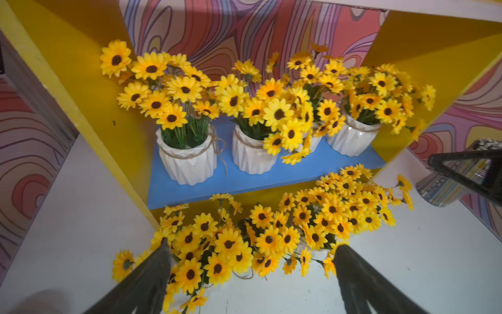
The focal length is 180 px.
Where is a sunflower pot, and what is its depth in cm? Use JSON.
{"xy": [356, 135], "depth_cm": 35.7}
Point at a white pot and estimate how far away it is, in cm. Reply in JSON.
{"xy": [253, 160], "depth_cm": 30.4}
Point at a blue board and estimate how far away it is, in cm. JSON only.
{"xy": [325, 160], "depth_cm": 37.9}
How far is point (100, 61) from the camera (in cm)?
18.4
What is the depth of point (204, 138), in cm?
27.7
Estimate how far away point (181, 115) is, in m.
0.22
